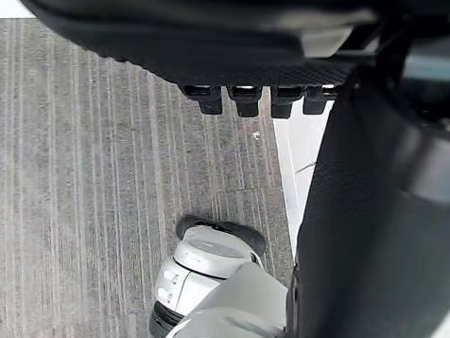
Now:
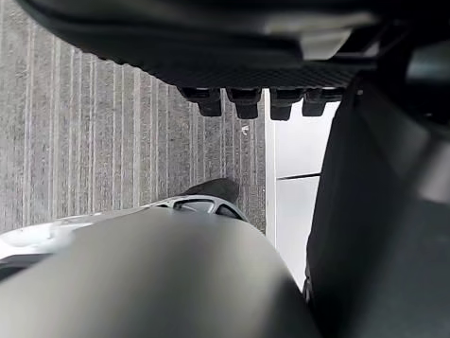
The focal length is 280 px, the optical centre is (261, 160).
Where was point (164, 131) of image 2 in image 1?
[181, 144]
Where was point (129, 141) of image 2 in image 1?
[149, 157]
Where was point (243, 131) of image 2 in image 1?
[255, 136]
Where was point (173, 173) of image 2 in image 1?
[193, 183]
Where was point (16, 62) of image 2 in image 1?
[37, 96]
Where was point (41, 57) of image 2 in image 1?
[60, 88]
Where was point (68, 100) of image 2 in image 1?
[89, 125]
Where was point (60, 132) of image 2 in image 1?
[83, 155]
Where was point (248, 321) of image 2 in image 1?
hidden
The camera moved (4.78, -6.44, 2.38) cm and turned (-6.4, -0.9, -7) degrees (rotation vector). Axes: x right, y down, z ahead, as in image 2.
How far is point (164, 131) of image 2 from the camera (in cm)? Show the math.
Match in image 1: (181, 144)
Lens distortion: small
With the camera's turn undone = (181, 144) rotated by (6.4, 0.9, 7) degrees = (189, 103)
Disparity in y = 103 - 131 = -28 px
Pixels from centre = 103 - 160 = -57 px
Depth = (focal length * move down - pixels from centre * move ahead) / disparity = (280 * (-6.44) - (-57) * 2.38) / (-28) = (-1803.2 - (-135.66)) / (-28) = -1667.54 / (-28) = 59.6 cm
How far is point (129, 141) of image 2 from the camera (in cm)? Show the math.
Match in image 1: (149, 157)
Lens distortion: small
With the camera's turn undone = (149, 157) rotated by (6.4, 0.9, 7) degrees = (156, 112)
Disparity in y = 112 - 141 = -29 px
Pixels from centre = 112 - 160 = -48 px
Depth = (focal length * move down - pixels from centre * move ahead) / disparity = (280 * (-6.44) - (-48) * 2.38) / (-29) = (-1803.2 - (-114.24)) / (-29) = -1688.96 / (-29) = 58.2 cm
